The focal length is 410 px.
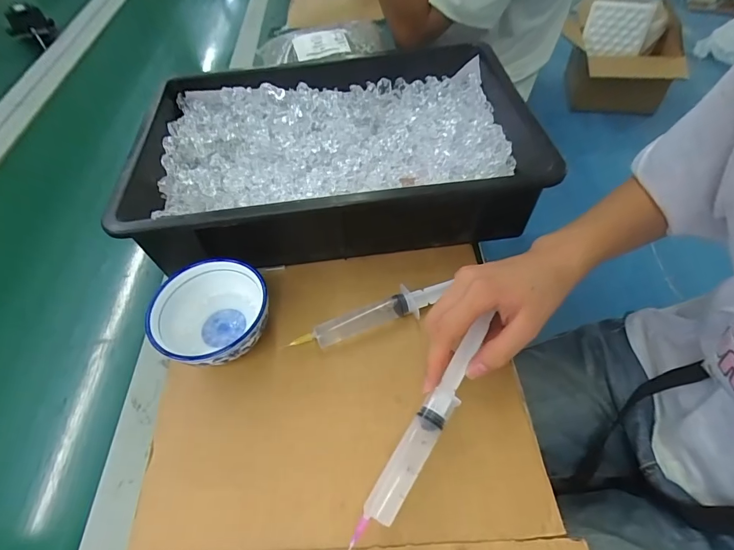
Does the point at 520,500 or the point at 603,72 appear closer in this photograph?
the point at 520,500

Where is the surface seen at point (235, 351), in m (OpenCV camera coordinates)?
(-0.105, 0.061, 0.325)

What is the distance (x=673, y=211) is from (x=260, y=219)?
1.136 feet

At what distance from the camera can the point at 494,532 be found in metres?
0.277

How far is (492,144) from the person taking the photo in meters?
0.444

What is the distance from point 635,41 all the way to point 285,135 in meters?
1.895

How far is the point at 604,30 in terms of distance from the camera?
171.9 cm

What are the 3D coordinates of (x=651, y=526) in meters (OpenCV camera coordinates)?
(0.252, 0.223, 0.361)

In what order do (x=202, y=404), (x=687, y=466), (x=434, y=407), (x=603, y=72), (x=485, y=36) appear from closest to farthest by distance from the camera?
(x=434, y=407) < (x=202, y=404) < (x=687, y=466) < (x=485, y=36) < (x=603, y=72)

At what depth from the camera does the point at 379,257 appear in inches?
17.05

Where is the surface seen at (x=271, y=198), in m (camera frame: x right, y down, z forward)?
(-0.108, -0.086, 0.460)

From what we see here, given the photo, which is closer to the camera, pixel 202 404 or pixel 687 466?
pixel 202 404

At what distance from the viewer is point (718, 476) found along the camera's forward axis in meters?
0.347

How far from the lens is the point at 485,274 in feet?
0.974

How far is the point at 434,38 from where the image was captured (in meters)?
0.685

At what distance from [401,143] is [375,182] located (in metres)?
0.066

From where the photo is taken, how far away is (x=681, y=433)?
0.379 metres

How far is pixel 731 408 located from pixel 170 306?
485mm

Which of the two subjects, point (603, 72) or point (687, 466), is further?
point (603, 72)

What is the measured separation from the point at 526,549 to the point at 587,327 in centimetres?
28.5

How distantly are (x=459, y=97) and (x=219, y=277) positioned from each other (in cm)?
35.8

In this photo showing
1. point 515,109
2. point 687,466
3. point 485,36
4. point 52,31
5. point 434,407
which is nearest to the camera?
point 434,407

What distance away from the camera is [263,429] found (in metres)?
0.328
